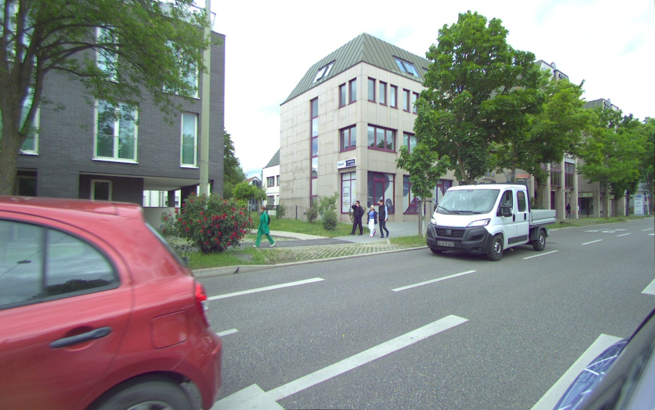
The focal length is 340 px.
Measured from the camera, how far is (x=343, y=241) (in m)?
14.7

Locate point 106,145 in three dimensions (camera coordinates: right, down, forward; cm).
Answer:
(-967, -238, 1514)

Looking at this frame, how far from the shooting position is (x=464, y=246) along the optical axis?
372 inches

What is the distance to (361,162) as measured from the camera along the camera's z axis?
23.6 metres

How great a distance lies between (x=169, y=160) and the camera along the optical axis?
645 inches

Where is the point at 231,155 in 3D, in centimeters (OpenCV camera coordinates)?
(-1609, -760, 5915)

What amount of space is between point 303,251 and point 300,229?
9.04 meters

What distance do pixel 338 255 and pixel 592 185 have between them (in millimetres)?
48329

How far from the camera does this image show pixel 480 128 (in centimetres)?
1753

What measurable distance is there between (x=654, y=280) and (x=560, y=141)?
71.8ft

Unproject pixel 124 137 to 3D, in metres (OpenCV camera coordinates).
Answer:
(-9.13, -2.82, 15.53)

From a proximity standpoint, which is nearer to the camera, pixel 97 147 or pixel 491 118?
pixel 97 147

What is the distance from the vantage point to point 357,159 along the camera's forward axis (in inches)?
944

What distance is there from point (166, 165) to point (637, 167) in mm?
46364

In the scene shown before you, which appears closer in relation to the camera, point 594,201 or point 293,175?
point 293,175

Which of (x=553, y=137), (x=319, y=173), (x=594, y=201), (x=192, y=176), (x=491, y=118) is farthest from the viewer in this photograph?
(x=594, y=201)

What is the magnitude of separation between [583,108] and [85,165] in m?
28.5

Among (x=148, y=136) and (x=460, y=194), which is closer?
(x=460, y=194)

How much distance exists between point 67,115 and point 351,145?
16872 millimetres

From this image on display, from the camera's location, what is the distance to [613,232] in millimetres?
18348

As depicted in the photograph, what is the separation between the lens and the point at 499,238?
30.9 feet

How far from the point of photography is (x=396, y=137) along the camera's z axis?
1025 inches

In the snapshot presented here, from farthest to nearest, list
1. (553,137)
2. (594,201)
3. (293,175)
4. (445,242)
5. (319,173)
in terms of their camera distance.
(594,201)
(293,175)
(319,173)
(553,137)
(445,242)
